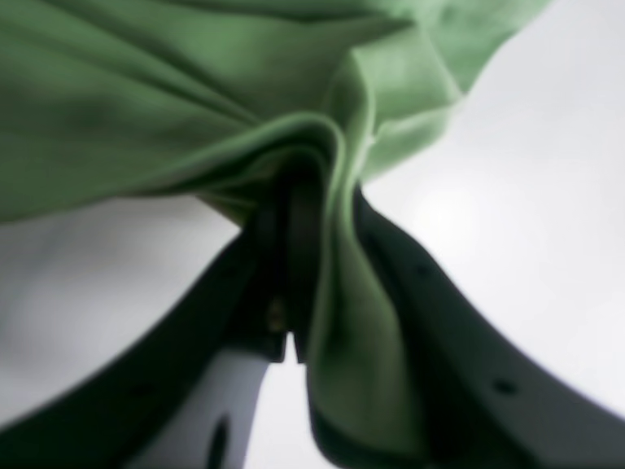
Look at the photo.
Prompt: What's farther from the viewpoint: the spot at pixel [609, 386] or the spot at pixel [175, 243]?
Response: The spot at pixel [609, 386].

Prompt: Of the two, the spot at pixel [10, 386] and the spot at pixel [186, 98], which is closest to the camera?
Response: The spot at pixel [186, 98].

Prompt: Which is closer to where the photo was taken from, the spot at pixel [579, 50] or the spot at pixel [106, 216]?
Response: The spot at pixel [106, 216].

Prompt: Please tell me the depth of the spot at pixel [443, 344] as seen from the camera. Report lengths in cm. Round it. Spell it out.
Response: Seven centimetres.

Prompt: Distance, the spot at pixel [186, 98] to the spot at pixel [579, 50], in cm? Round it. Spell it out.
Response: Fourteen centimetres.

